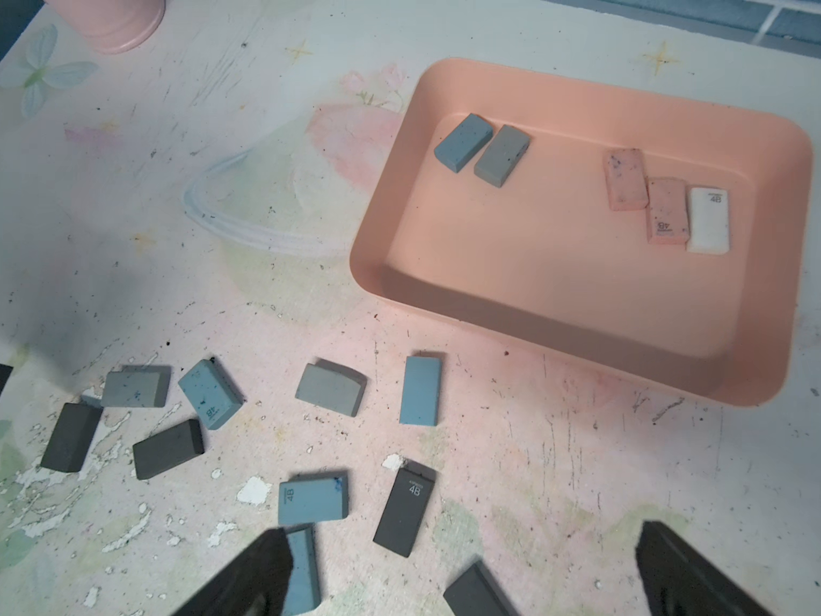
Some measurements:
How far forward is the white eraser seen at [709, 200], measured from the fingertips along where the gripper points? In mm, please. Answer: Approx. 220 mm.
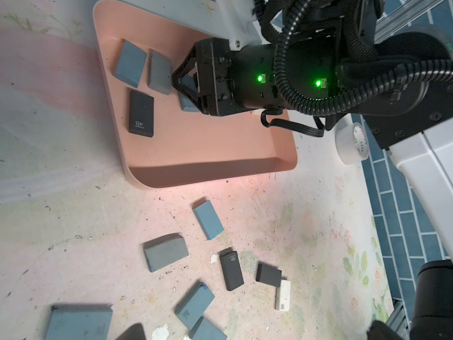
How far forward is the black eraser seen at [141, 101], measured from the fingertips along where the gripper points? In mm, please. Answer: Approx. 220 mm.
